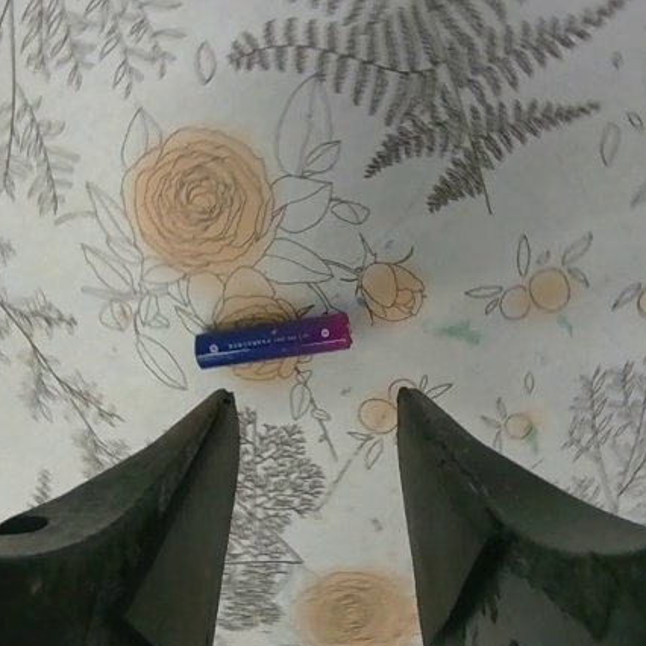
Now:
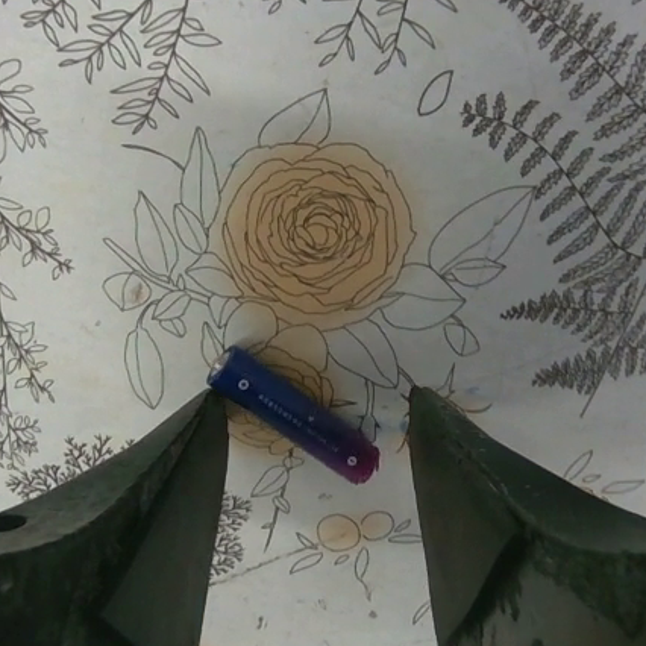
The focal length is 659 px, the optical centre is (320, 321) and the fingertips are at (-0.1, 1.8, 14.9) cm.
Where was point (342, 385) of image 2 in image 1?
[295, 297]
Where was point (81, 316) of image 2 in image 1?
[101, 350]
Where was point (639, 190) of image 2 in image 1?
[390, 25]
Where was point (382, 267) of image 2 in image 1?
[258, 196]
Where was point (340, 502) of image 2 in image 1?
[361, 388]
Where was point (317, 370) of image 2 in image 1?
[270, 296]
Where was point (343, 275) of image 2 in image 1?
[237, 218]
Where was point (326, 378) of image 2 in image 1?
[280, 298]
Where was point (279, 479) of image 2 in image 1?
[304, 395]
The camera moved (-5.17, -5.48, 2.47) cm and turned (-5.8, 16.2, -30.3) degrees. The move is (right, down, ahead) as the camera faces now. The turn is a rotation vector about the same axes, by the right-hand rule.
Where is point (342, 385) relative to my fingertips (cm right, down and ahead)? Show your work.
In image 1: (295, 297)
Lens distortion: small
With the camera's turn undone = (295, 297) rotated by (5.8, -16.2, 30.3) degrees = (144, 169)
Disparity in y = 169 - 385 = -216 px
Pixels from centre = 169 - 321 = -152 px
Depth = (focal length * move down - pixels from centre * move ahead) / disparity = (659 * (-5.48) - (-152) * 2.47) / (-216) = (-3611.32 - (-375.44)) / (-216) = -3235.88 / (-216) = 15.0 cm
Right of the camera = (x - centre x) * depth / focal length = (342 - 320) * 15.0 / 659 = 0.5 cm
Down from the camera = (y - centre y) * depth / focal length = (385 - 321) * 15.0 / 659 = 1.5 cm
From the fingertips = (right, down, depth) - fingertips = (0.5, 1.5, 15.0) - (-0.1, 1.8, 14.9) = (0.6, -0.3, 0.1) cm
Between the fingers? yes
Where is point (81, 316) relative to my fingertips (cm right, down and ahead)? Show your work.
In image 1: (101, 350)
Lens distortion: small
With the camera's turn undone = (101, 350) rotated by (5.8, -16.2, 30.3) degrees = (-91, 99)
Disparity in y = 99 - 316 = -217 px
Pixels from centre = 99 - 321 = -222 px
Depth = (focal length * move down - pixels from centre * move ahead) / disparity = (659 * (-5.48) - (-222) * 2.47) / (-217) = (-3611.32 - (-548.34)) / (-217) = -3062.98 / (-217) = 14.1 cm
Right of the camera = (x - centre x) * depth / focal length = (81 - 320) * 14.1 / 659 = -5.1 cm
Down from the camera = (y - centre y) * depth / focal length = (316 - 321) * 14.1 / 659 = -0.1 cm
From the fingertips = (right, down, depth) - fingertips = (-5.1, -0.1, 14.1) - (-0.1, 1.8, 14.9) = (-5.0, -1.9, -0.8) cm
Between the fingers? no
